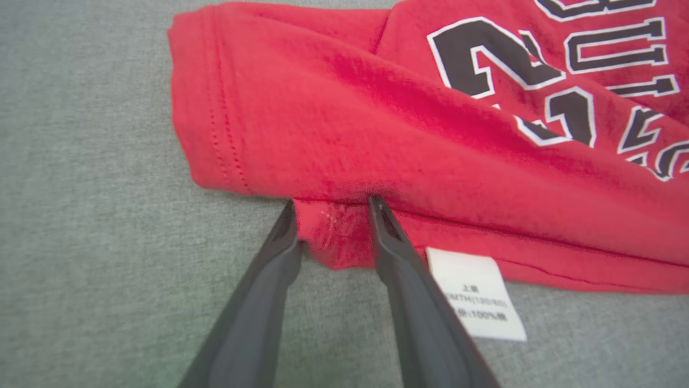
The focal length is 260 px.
The distance from the camera to the surface at 539,177 comes out to 12.3 centimeters.
In this image, the depth of the surface at 265,168 is roughly 9.7 centimeters.
The surface at 604,48 lies at roughly 15.3 centimeters from the camera.
The z-distance from the camera to the surface at 116,118 is 11.9 centimeters.
Measured in 3D, the distance from the surface at 544,309 to the surface at 98,44 is 26.0 centimeters.
